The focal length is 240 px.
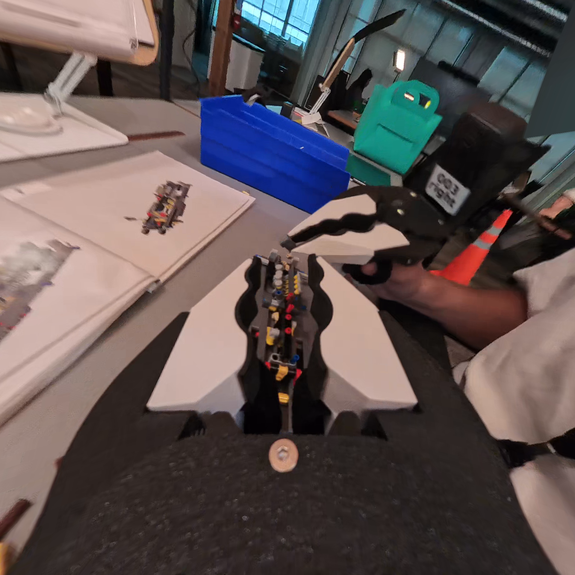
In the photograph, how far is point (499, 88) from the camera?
4774 millimetres

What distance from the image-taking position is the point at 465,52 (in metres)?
4.770

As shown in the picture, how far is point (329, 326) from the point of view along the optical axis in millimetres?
88

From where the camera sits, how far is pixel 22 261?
193 millimetres

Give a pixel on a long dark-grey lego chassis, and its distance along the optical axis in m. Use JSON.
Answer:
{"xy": [281, 314], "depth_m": 0.250}

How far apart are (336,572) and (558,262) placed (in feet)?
1.375

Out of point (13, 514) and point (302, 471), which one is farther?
point (13, 514)

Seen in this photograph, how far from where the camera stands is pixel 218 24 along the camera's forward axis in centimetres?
326.2

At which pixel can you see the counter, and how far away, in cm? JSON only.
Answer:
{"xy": [186, 286], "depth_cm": 25.4}

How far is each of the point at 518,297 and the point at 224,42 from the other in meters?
4.733

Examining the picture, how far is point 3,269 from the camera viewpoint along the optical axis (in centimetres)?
18.5

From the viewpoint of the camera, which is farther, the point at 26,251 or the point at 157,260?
the point at 157,260

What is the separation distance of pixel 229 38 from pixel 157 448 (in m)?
4.909

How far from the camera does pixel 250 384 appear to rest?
2.81 inches

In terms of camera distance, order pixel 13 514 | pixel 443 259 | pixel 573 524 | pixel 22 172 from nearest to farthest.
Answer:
pixel 13 514 < pixel 573 524 < pixel 22 172 < pixel 443 259

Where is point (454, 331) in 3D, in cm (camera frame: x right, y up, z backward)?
(23.9, -6.4, -34.7)

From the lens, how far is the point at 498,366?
0.272m

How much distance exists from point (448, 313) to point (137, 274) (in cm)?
37.3

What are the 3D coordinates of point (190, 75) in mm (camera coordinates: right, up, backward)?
(-1705, 3736, -4260)
